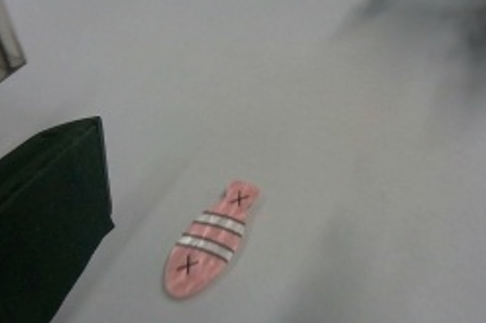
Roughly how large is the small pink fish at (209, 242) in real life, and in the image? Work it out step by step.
Actual span: about 6.0 cm
Opposite edges: (172, 294), (253, 185)
Apparent span = sqrt((253 - 172)^2 + (294 - 185)^2) = 136 px
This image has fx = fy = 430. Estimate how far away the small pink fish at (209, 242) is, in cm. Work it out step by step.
Depth = focal length * actual span / apparent span = 430 * 6.0 / 136 = 19.0 cm
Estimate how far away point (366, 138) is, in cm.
23.4
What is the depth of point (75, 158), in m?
0.075
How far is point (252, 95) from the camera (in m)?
0.250
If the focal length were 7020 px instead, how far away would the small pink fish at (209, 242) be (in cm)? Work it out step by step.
Depth = focal length * actual span / apparent span = 7020 * 6.0 / 136 = 309.7 cm
